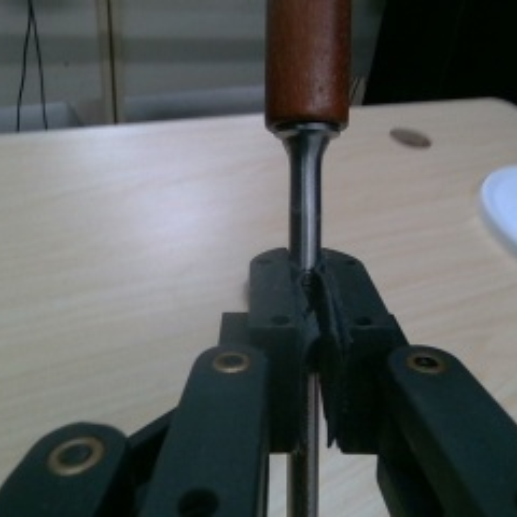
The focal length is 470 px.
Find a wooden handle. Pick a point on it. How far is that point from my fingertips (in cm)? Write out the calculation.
Where the fingertips would meet: at (298, 289), depth ~ 11.4 cm
Wooden handle: at (306, 50), depth ~ 10.0 cm
Forward = object depth - fingertip depth = 10.0 - 11.4 = -1.4 cm
Right of the fingertips ~ 0.1 cm
Down from the fingertips ~ -5.2 cm
Total distance = sqrt(forward**2 + right**2 + down**2) = sqrt((-1.4)**2 + 0.1**2 + (-5.2)**2) = 5.4 cm
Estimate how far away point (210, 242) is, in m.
0.344
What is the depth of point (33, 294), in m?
0.284
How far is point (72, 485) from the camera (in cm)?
5.2
